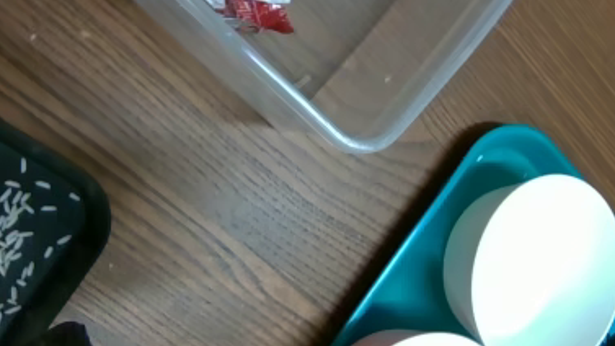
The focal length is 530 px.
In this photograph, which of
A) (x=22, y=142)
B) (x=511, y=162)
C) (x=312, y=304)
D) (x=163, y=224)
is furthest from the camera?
(x=511, y=162)

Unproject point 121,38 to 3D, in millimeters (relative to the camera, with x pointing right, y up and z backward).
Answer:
(-88, 64, -258)

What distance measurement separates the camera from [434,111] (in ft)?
1.06

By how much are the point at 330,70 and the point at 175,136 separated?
0.09 metres

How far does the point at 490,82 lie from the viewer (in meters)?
0.34

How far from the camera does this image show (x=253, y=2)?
0.790 feet

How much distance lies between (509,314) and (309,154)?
167 millimetres

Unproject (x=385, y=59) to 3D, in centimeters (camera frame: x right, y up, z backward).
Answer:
(4.6, 6.7, -30.9)

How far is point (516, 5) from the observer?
0.34 metres

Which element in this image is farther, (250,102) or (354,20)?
(354,20)

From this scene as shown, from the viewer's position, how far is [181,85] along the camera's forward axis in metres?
0.27

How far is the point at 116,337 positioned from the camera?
10.37 inches

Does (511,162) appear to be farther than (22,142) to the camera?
Yes

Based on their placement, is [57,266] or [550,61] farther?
[550,61]

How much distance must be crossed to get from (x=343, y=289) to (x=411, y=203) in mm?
66

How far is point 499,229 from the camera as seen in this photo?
1.063 feet

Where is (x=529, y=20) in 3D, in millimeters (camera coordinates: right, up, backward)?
(151, 104, -348)

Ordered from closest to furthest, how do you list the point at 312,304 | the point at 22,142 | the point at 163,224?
the point at 22,142 → the point at 163,224 → the point at 312,304

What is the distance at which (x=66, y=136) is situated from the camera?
0.25 metres

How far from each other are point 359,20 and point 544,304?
0.21 metres

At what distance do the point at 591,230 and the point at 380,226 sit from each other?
13.3 cm

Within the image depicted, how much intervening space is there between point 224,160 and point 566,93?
9.75 inches

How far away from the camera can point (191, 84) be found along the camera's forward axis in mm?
270
